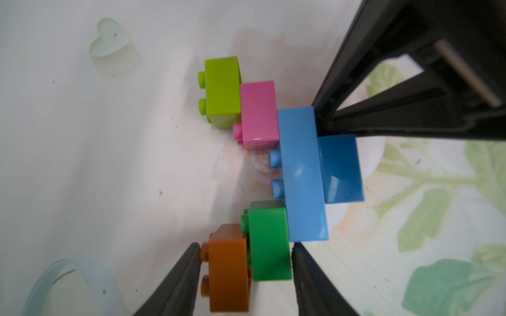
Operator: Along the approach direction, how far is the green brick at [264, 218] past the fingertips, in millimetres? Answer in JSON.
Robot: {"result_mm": 7}
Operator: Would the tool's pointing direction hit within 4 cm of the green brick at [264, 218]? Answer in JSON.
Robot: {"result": true}
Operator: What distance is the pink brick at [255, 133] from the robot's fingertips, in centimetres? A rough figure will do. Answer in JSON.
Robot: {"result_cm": 6}
